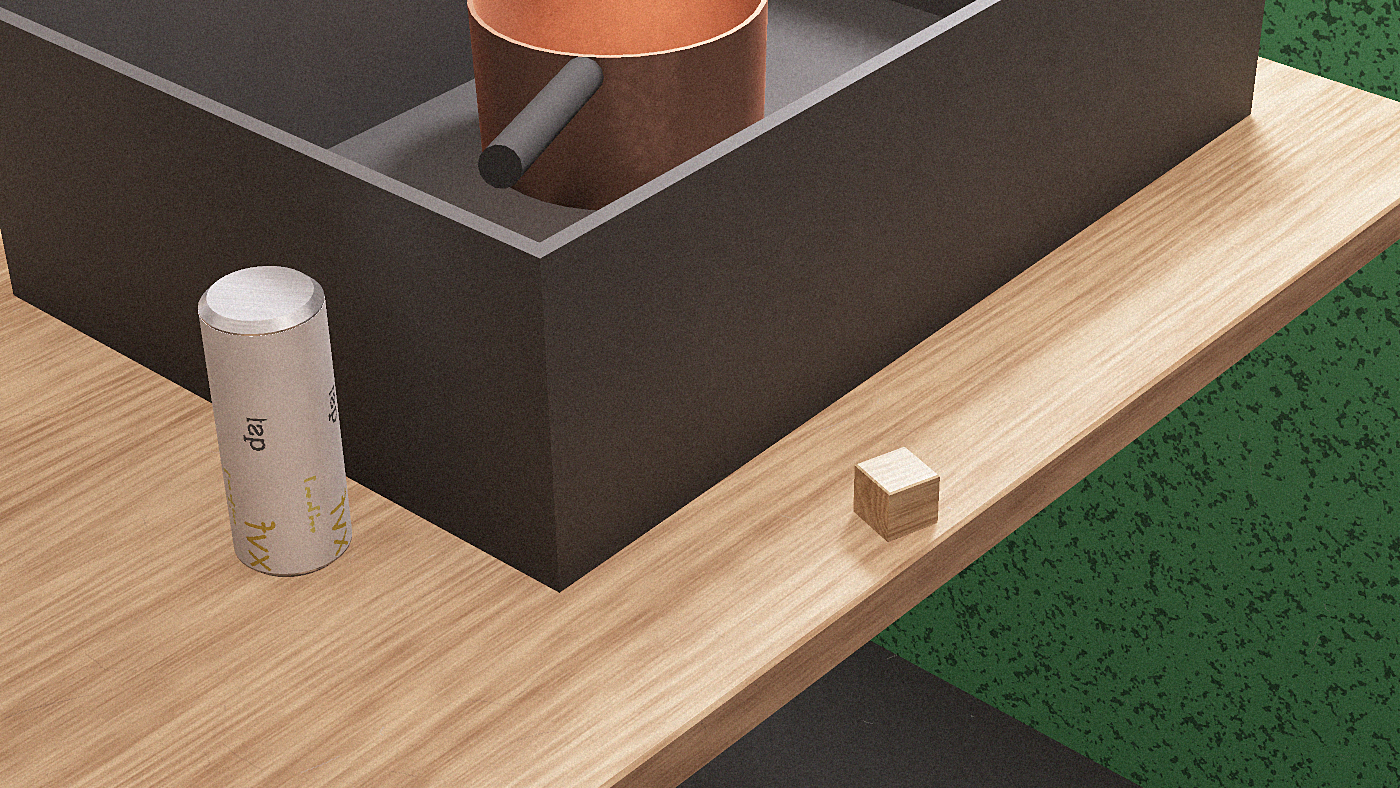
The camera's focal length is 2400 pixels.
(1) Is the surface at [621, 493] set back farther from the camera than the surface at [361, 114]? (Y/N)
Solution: N
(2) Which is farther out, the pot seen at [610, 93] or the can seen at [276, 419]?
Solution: pot
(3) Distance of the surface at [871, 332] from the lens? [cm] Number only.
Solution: 118.1
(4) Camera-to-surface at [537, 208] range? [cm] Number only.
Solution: 134.0
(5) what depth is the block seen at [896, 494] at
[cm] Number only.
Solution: 106.8
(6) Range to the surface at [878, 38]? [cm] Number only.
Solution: 151.9
